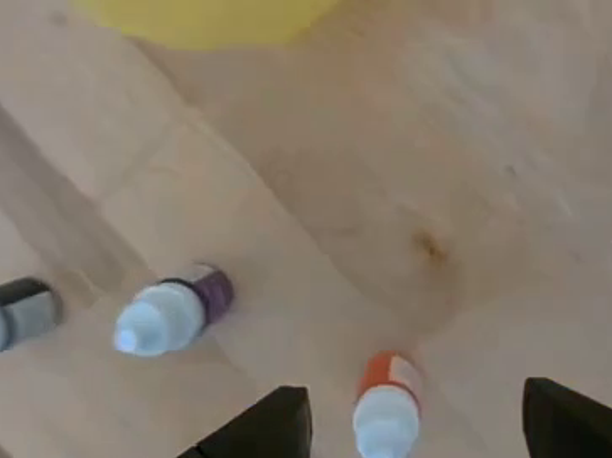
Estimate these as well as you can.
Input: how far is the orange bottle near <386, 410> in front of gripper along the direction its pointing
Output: approx. 1.8 centimeters
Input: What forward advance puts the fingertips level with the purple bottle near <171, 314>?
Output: approx. 2.8 centimeters
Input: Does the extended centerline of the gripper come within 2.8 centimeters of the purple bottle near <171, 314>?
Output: no
